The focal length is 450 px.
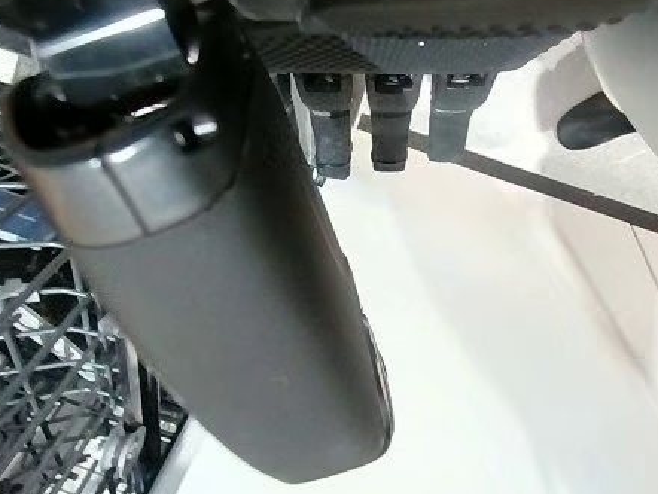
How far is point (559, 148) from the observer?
73.5 cm

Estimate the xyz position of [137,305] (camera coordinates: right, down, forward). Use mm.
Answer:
(-23, 7, 57)

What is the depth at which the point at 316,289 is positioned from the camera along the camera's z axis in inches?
2.40

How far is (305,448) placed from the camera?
0.241 feet

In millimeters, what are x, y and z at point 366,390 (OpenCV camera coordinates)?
(6, 24, 73)

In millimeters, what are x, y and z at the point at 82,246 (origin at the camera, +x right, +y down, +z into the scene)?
(-27, 0, 52)

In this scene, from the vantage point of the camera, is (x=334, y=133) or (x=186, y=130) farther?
(x=334, y=133)

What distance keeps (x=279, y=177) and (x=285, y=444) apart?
4.4 cm

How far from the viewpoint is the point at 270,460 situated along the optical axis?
0.246 ft

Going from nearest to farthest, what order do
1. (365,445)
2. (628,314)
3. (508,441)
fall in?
(365,445)
(508,441)
(628,314)

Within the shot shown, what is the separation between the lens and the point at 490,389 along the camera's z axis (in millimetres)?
411

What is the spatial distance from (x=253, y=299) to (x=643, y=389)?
52.4 centimetres

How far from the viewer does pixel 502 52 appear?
0.233ft

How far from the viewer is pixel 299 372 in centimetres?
6.4

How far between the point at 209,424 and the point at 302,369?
19 millimetres

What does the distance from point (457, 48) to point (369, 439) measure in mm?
67

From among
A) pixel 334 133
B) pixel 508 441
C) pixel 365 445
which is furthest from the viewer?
pixel 508 441

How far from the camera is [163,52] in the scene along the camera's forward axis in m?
0.05

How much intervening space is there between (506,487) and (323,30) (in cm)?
37.7

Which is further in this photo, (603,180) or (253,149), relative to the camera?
(603,180)

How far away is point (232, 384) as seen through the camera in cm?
6.4

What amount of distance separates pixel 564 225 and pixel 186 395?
0.73m
